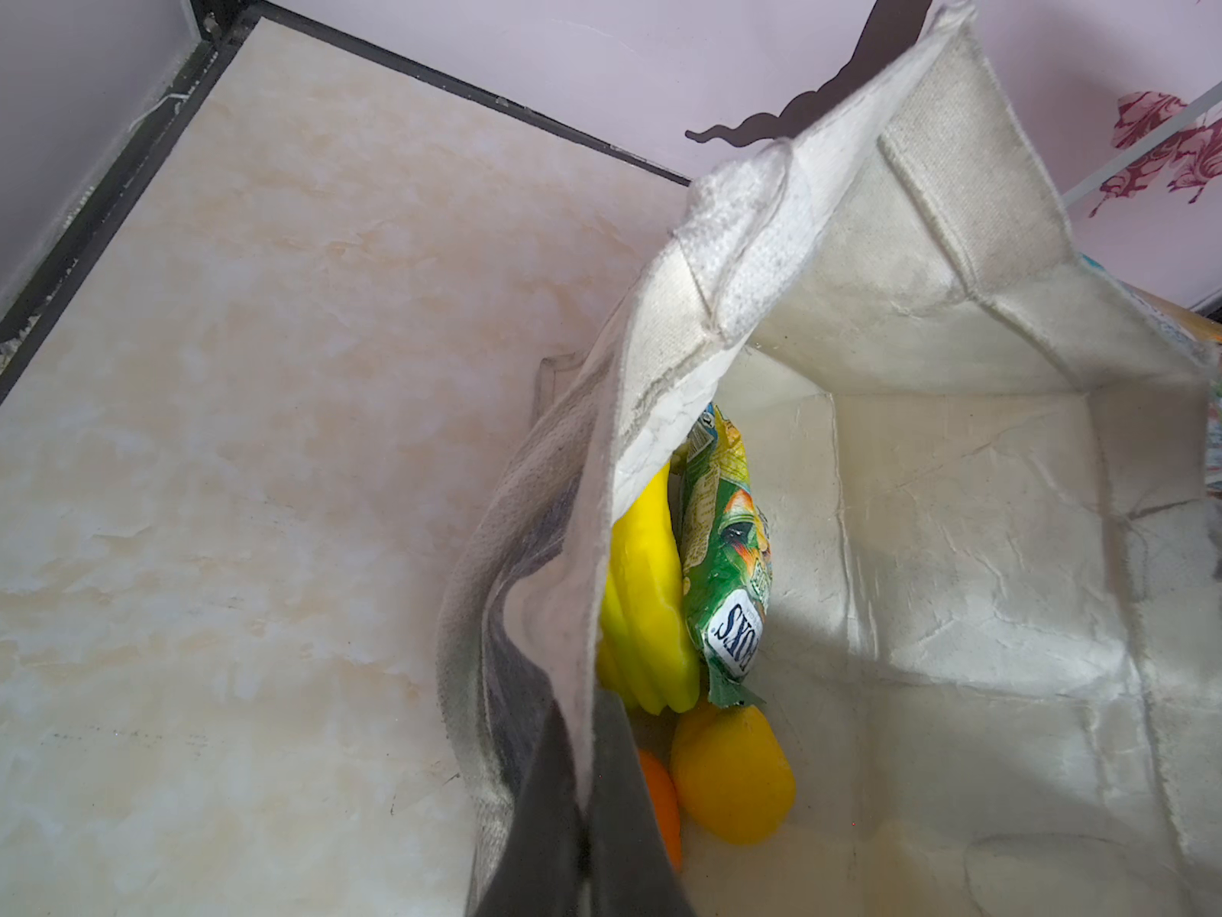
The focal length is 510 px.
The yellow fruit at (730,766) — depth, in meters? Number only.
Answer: 0.260
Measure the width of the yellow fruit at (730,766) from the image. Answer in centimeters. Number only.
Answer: 5.9
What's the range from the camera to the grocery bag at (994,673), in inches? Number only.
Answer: 10.6
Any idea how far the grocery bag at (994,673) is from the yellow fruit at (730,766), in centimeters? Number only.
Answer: 14.8
